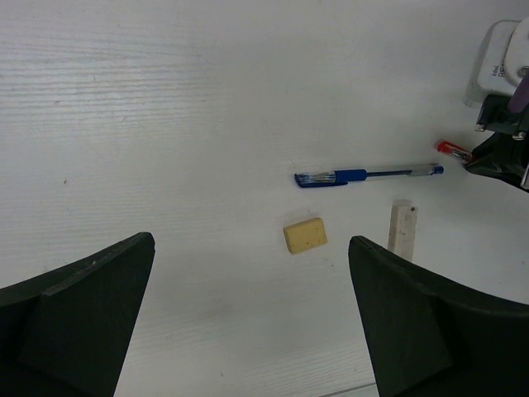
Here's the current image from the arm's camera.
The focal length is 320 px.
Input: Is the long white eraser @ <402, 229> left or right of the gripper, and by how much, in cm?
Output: I need to move sideways to line up with the long white eraser @ <402, 229>, and the move is 13.2cm to the right.
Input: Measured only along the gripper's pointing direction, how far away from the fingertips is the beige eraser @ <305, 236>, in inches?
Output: Measured along the approach axis, the fingertips are short of the beige eraser @ <305, 236> by 2.6in.
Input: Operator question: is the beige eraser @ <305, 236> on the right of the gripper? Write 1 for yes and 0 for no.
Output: 1
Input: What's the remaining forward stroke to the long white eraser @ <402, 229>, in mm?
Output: Along where the gripper points, the separation between its tips and the long white eraser @ <402, 229> is 85mm.
